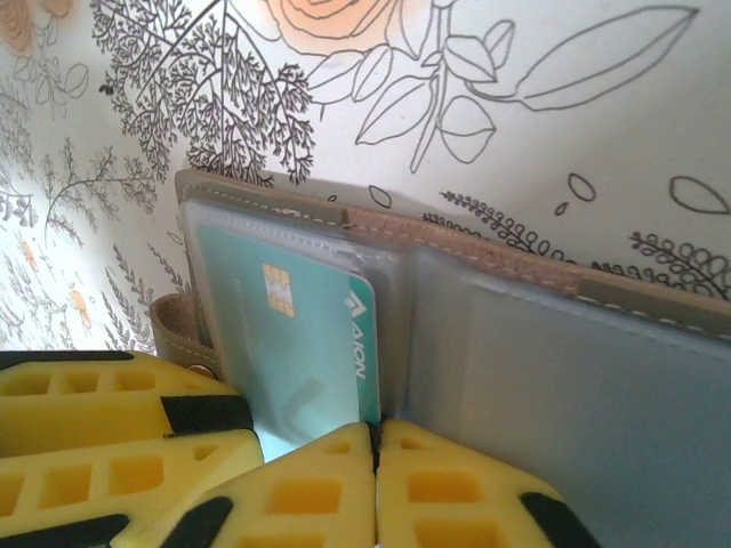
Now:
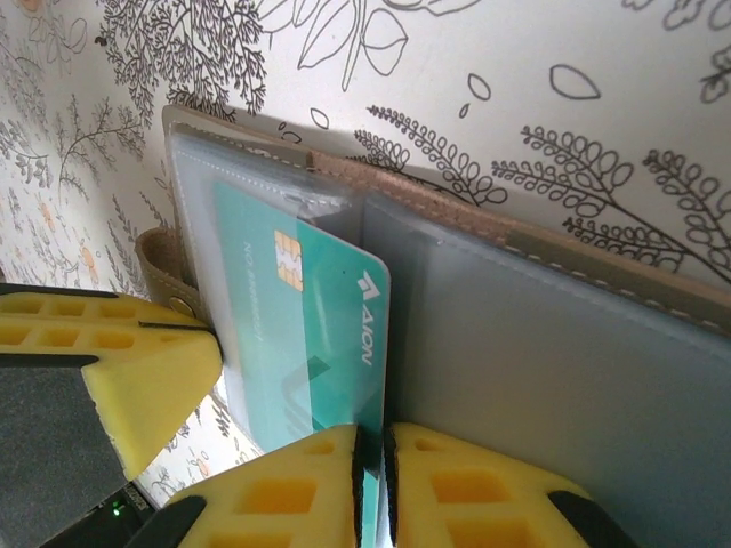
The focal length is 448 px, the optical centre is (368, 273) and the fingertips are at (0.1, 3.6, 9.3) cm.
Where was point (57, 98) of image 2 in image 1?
[47, 140]
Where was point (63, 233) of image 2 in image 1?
[48, 274]
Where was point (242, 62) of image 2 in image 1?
[285, 129]
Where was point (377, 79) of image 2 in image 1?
[455, 165]
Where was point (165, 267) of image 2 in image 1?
[181, 331]
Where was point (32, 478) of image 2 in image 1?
out of view
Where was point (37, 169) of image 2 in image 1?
[18, 207]
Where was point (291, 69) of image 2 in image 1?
[347, 143]
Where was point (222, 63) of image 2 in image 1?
[259, 127]
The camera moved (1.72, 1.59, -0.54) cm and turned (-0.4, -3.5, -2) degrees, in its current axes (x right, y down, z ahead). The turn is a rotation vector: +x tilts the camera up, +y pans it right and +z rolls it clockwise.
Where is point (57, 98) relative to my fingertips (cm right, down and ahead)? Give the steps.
Match in image 1: (47, 140)
Lens distortion: small
Corrected for the turn = (47, 140) rotated by (0.4, 3.5, 2) degrees = (91, 132)
Parallax in x = 91 - 57 = 34 px
Pixels from centre = 91 - 368 = -277 px
Depth = (focal length * move right - pixels from centre * move ahead) / parallax = (448 * 1.72 - (-277) * (-0.54)) / 34 = (770.56 - 149.58) / 34 = 620.98 / 34 = 18.3 cm
Right of the camera: about -12.9 cm
Down from the camera: about -7.3 cm
From the fingertips = (right, down, depth) - fingertips = (-12.9, -7.3, 18.3) - (0.1, 3.6, 9.3) = (-13.0, -10.9, 9.0) cm
If I closed now, would that point be between the fingertips? no
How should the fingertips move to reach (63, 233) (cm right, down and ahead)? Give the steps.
Match in image 1: (48, 274)
Lens distortion: small
Corrected for the turn = (48, 274) rotated by (0.4, 3.5, 2) degrees = (88, 261)
Parallax in y = 261 - 233 = 28 px
Pixels from centre = 261 - 273 = -12 px
Depth = (focal length * move down - pixels from centre * move ahead) / parallax = (448 * 1.59 - (-12) * (-0.54)) / 28 = (712.32 - 6.48) / 28 = 705.84 / 28 = 25.2 cm
Right of the camera: about -17.4 cm
Down from the camera: about -2.3 cm
From the fingertips = (right, down, depth) - fingertips = (-17.4, -2.3, 25.2) - (0.1, 3.6, 9.3) = (-17.5, -5.9, 15.9) cm
If I closed now, would that point be between the fingertips? no
